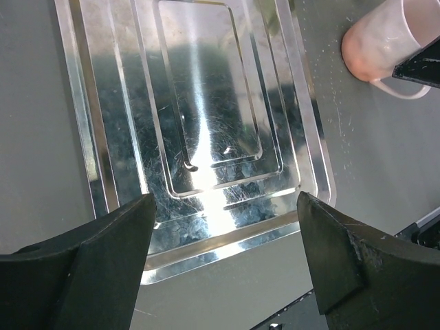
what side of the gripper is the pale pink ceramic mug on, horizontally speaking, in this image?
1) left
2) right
2
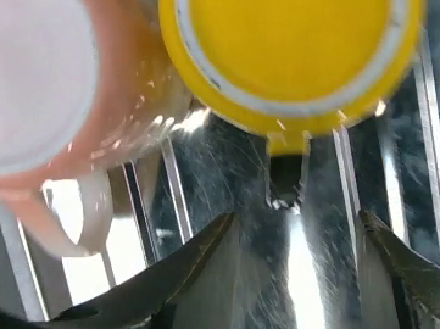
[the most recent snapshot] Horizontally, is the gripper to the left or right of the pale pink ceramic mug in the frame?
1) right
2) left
1
